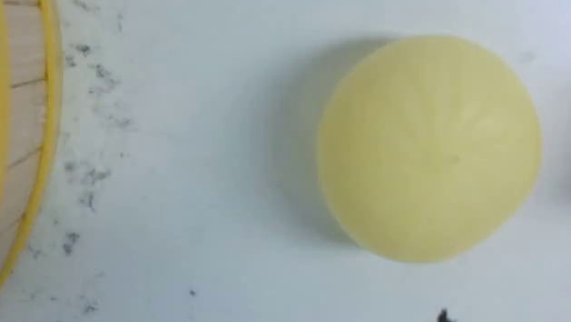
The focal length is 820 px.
Q: Is the surface at (471, 269) nearer the camera than the surface at (364, 78) is? Yes or no?
A: no
Q: How far is the surface at (73, 166) from me, looking through this camera? (in millimeters) Roughly is fine. Leave out the unit.
A: 228
Q: how far away is the surface at (347, 221) from the camera in this shot
(in millimeters) Roughly is fine. Leave out the unit.
A: 205
Q: camera to the surface at (202, 24) distance pls
(in millimeters) Roughly is fine. Leave out the unit.
A: 224
Q: In this picture, how far from the camera is the surface at (192, 6)? (in millimeters) Roughly is fine. Leave out the unit.
A: 223
